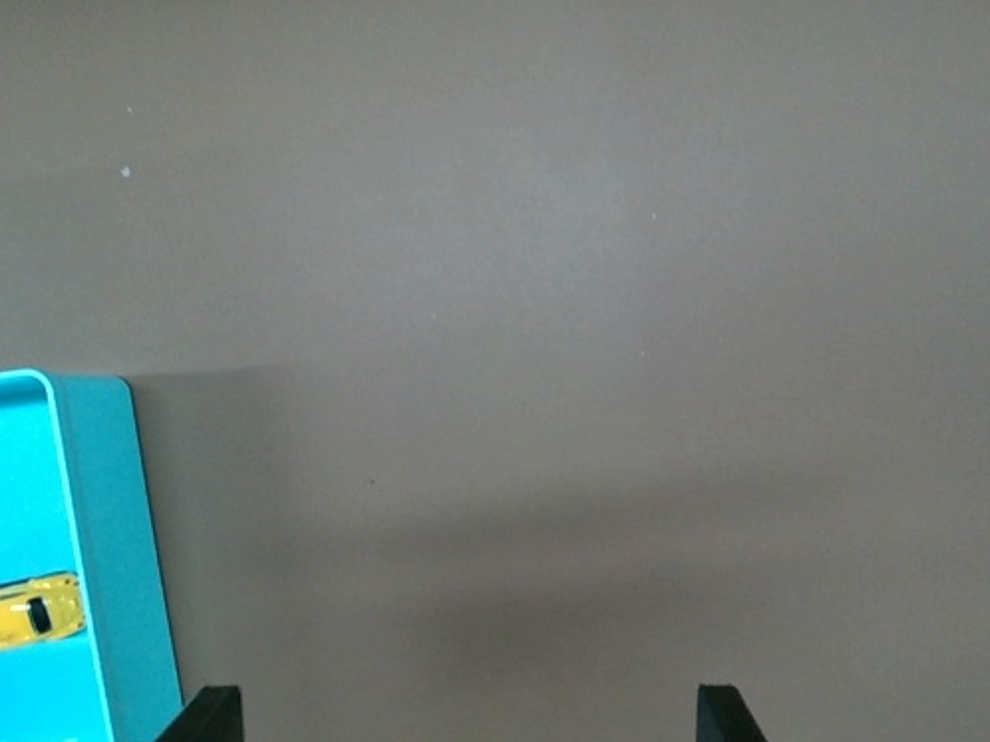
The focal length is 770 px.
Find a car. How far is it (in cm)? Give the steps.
Position in the image: (10, 619)
Edge pixels: (5, 588), (17, 646)
Size in the image = √((17 - 5)² + (646 - 588)²) = 59 px
True size ≈ 4.2 cm
Distance from the camera = focal length · true size / size in the image = 770 · 4.2 / 59 = 54.8 cm
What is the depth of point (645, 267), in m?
0.531
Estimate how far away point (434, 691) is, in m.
0.566
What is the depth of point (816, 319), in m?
0.531
